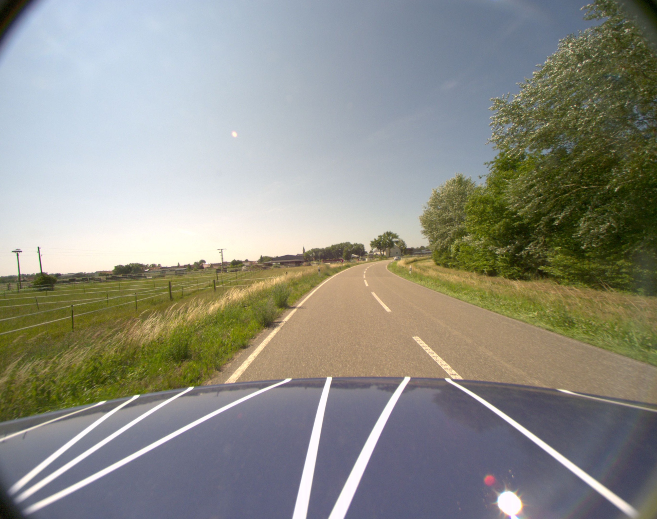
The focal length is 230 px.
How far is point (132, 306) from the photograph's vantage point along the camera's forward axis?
770 inches

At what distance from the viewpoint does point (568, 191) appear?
13.6 m

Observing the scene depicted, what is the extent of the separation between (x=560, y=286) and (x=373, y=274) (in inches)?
533

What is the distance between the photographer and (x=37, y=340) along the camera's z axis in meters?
11.1

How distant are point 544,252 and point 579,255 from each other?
2.69 meters

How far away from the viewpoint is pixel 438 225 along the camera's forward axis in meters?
33.0

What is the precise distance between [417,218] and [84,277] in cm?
9758

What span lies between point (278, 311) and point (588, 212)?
50.0ft

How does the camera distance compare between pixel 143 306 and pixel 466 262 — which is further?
pixel 466 262

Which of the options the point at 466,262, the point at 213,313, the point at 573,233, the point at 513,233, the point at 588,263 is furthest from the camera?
the point at 466,262

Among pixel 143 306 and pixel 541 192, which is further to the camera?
pixel 143 306

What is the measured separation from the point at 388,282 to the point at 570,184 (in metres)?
11.5

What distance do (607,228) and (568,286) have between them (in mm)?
5130

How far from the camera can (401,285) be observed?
532 inches

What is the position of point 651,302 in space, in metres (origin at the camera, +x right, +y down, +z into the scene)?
(13.72, 1.72, 9.84)

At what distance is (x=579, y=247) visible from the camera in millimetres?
12914

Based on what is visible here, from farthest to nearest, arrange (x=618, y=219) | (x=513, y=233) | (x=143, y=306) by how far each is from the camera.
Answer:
1. (x=513, y=233)
2. (x=143, y=306)
3. (x=618, y=219)

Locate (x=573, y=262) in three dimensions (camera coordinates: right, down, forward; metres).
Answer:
(13.08, 0.04, 12.36)

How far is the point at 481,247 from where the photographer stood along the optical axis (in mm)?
21532

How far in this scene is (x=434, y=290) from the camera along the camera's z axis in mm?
11418

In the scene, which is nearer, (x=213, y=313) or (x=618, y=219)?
(x=213, y=313)

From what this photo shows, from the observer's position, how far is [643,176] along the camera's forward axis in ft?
30.6

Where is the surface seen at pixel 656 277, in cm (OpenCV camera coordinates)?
(1392, 64, 982)
